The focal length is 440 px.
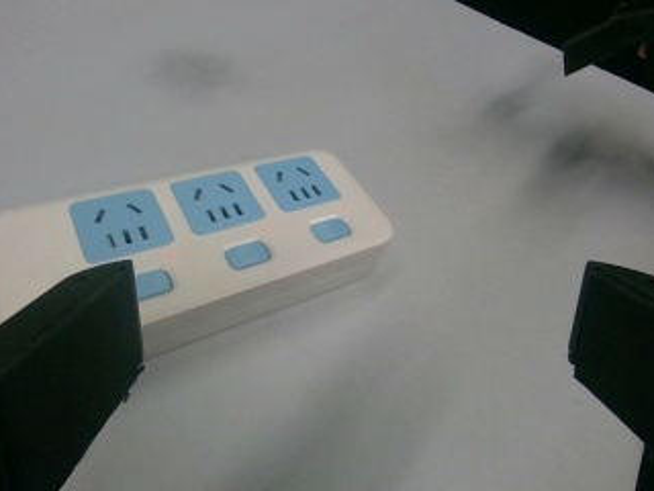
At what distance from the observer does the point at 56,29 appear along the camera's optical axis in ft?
1.02

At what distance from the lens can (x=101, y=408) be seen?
73 mm

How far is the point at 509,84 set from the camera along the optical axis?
42.5 centimetres

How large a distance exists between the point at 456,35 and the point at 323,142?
0.28m

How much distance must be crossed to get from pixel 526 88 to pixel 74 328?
0.46 m

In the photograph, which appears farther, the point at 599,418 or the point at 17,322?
the point at 599,418

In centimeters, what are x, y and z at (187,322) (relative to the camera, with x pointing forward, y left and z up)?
(16.5, 5.3, -2.9)

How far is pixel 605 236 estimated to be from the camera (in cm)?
29.9

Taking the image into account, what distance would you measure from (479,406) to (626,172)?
0.909ft

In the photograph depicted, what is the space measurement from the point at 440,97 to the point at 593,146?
0.451 ft

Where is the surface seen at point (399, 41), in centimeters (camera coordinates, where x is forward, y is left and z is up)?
(43.3, -7.1, 19.9)

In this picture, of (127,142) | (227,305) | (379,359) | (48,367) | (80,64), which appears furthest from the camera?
(80,64)

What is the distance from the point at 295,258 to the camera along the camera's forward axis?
0.19 m

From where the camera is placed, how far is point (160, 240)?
0.17m

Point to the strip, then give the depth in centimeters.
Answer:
(187, 236), 18.0 centimeters

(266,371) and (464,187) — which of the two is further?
(464,187)

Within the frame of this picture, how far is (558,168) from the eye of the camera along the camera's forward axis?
34.2 centimetres

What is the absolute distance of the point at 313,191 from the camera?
8.48 inches
